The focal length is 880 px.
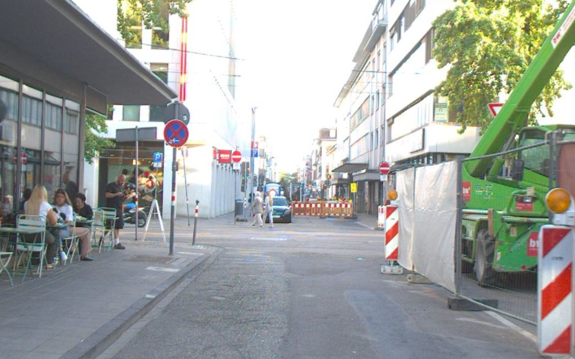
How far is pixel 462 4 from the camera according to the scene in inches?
1491

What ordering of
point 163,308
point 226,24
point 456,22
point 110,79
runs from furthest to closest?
1. point 226,24
2. point 456,22
3. point 110,79
4. point 163,308

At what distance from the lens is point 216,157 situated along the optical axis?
50762 millimetres

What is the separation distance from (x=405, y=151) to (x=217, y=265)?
3532 centimetres

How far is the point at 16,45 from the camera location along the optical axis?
552 inches

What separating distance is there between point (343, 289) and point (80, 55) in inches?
227

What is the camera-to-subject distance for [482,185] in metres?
17.9

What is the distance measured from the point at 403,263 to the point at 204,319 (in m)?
6.94

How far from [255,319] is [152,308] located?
1.67 m

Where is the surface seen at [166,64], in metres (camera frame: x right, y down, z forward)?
(-6.05, -5.49, 44.36)

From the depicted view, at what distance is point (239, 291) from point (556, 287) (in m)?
7.08

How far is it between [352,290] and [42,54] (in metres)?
6.36

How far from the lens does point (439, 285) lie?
1512cm

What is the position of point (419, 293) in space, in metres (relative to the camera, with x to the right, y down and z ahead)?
(2.04, 1.69, 13.63)

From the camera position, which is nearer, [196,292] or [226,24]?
[196,292]

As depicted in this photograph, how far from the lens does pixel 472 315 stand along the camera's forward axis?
11177 mm

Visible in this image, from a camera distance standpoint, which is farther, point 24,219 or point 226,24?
point 226,24

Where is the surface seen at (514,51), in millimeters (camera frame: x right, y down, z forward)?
(9949, -5391, 38492)

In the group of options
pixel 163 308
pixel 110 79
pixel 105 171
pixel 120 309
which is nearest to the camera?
pixel 120 309

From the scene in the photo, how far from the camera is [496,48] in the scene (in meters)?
38.5

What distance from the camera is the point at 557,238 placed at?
7.29 metres

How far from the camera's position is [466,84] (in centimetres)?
3993

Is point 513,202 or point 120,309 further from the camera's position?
point 513,202
